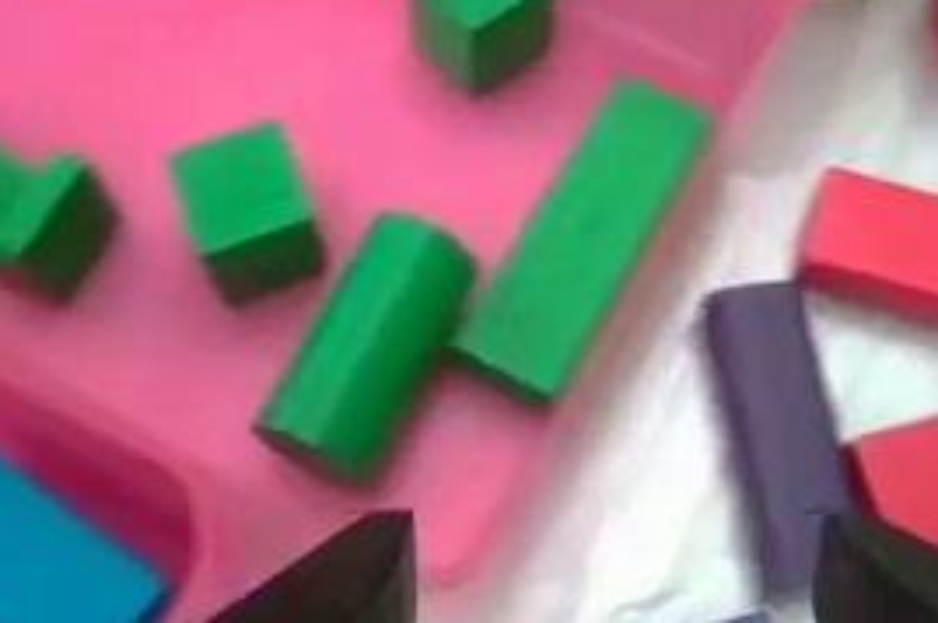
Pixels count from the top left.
**Question:** Does the green cube block at (239,187) come in wider than 0.5 in? Reply YES or NO.
**Answer:** YES.

**Question:** Which way sideways should the green cube block at (239,187) move so that it sits halfway across the photo horizontally?
**Answer:** Right.

